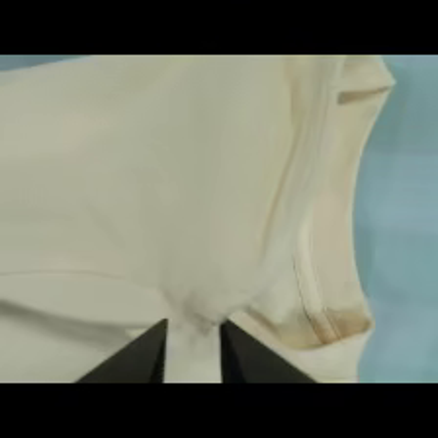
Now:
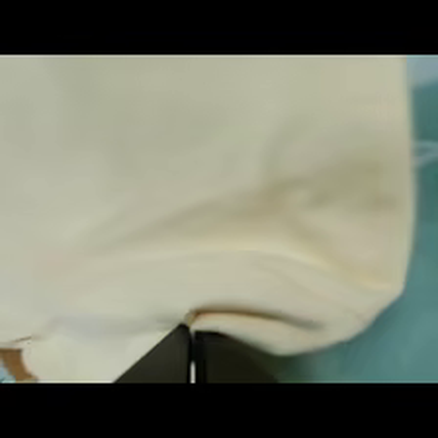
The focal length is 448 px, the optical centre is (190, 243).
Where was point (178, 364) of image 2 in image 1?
on the gripper
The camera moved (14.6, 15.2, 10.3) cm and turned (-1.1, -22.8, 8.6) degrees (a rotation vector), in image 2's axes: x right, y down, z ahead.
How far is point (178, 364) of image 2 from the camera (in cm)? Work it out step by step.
Match in image 1: it moves with the camera, so can't triangulate
Estimated depth ~ 14.5 cm
